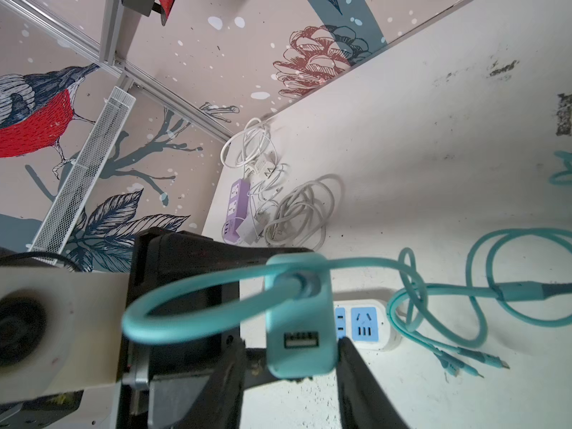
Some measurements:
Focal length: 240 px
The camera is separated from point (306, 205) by 450 mm.
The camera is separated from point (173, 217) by 826 mm.
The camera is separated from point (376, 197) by 357 mm.
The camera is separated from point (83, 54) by 680 mm.
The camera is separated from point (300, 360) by 84 mm.
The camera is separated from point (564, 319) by 190 mm.
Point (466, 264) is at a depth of 250 mm.
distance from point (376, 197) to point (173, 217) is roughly 700 mm
